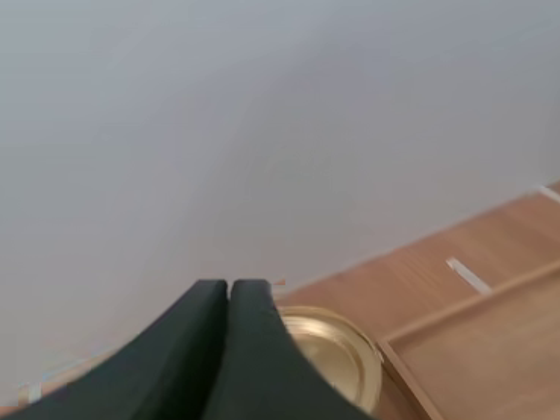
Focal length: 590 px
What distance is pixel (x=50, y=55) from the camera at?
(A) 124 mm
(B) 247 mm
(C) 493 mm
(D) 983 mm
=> C
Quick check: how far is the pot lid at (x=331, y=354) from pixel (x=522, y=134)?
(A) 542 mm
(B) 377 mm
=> B
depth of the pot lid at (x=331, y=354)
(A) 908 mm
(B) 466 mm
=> B
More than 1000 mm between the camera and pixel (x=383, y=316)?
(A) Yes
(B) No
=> B
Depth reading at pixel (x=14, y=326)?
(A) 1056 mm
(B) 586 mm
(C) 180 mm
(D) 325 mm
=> B
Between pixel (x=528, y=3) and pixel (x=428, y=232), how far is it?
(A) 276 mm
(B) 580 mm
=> A
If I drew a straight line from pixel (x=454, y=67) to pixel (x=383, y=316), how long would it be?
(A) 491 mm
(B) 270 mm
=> B
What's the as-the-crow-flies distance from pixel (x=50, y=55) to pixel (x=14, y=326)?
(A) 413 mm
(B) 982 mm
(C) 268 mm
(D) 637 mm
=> C
